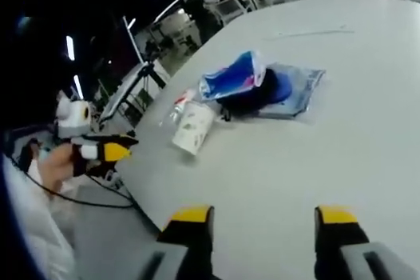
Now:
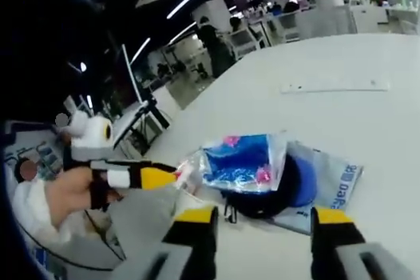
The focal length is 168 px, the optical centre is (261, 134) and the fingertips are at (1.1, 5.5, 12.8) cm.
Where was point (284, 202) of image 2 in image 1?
[266, 99]
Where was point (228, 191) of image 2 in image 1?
[223, 98]
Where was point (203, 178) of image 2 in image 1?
[202, 96]
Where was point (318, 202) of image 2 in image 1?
[292, 96]
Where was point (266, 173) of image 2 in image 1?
[251, 78]
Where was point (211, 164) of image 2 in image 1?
[210, 85]
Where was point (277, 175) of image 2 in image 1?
[259, 77]
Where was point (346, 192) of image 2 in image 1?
[311, 84]
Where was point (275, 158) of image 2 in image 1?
[257, 66]
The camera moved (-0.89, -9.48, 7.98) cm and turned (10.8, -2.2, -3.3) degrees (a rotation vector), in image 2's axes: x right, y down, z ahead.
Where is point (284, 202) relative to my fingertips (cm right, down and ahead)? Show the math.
Same point in image 1: (266, 99)
Lens distortion: too large to triangulate
Estimated depth ≈ 20.4 cm
Right of the camera ≈ 3.0 cm
Down from the camera ≈ 8.9 cm
Offset = (right, down, depth) − fingertips = (3.0, 8.9, 20.4) − (1.1, 5.5, 12.8) = (1.9, 3.4, 7.6) cm
Between the fingers? no
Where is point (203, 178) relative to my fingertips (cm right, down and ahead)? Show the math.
Same point in image 1: (202, 96)
Lens distortion: too large to triangulate
Estimated depth ≈ 25.9 cm
Right of the camera ≈ -9.7 cm
Down from the camera ≈ 7.2 cm
Offset = (right, down, depth) − fingertips = (-9.7, 7.2, 25.9) − (1.1, 5.5, 12.8) = (-10.8, 1.7, 13.1) cm
Between the fingers? no
